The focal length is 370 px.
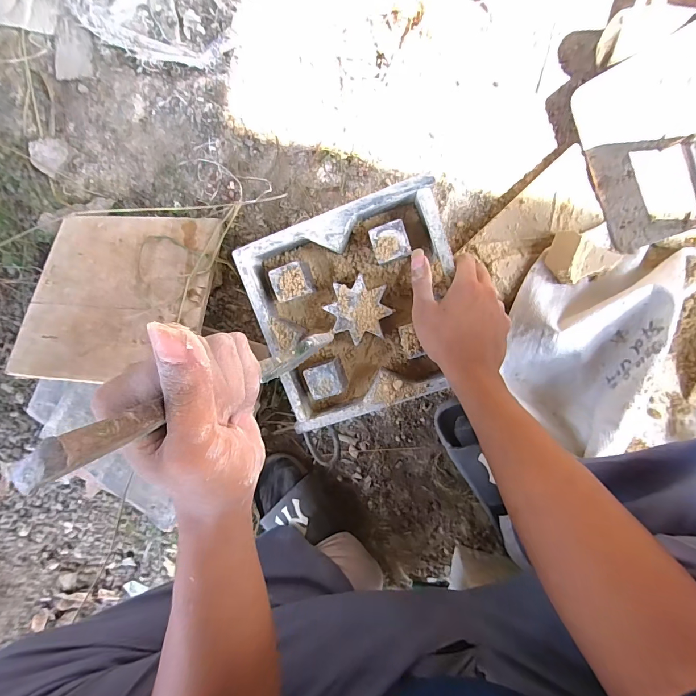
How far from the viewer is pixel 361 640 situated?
1.182 feet

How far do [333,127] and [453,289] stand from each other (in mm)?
305

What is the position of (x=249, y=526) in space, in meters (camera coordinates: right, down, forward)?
(-0.063, 0.113, 0.233)

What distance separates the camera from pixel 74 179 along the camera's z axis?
563 mm

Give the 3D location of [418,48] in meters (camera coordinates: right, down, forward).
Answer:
(0.092, -0.391, 0.478)

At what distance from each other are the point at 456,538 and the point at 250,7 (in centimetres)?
80.7

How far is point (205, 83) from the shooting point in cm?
52.2

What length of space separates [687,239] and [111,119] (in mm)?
809

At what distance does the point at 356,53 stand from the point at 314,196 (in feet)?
0.622

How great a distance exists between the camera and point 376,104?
1.621 feet

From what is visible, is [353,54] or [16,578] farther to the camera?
[16,578]

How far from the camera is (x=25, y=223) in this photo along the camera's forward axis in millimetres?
575

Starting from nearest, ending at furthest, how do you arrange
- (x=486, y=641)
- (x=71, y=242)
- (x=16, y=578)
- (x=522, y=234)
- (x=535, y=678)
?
(x=535, y=678) → (x=486, y=641) → (x=522, y=234) → (x=71, y=242) → (x=16, y=578)

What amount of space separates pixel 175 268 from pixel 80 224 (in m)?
0.172

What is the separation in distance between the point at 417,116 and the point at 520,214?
19.2 cm

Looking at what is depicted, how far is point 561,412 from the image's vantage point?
512mm

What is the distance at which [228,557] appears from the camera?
0.208 meters

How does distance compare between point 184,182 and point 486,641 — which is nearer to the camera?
point 486,641

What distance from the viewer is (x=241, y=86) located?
0.515m

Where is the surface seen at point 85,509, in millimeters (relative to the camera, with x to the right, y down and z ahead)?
(-455, 281, 637)

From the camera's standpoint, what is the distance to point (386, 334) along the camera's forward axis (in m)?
0.441

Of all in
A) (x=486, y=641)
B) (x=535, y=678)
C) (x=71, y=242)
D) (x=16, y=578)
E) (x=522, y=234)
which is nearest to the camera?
(x=535, y=678)

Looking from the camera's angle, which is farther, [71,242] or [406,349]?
[71,242]
